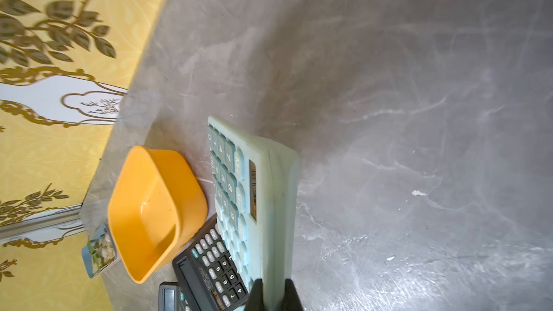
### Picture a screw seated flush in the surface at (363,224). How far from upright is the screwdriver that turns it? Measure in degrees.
0

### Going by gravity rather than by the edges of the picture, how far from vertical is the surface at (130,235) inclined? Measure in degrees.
18

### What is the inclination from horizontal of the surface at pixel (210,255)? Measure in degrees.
4

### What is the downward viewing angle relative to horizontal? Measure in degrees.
59

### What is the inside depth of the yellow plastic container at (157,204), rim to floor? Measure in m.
0.066

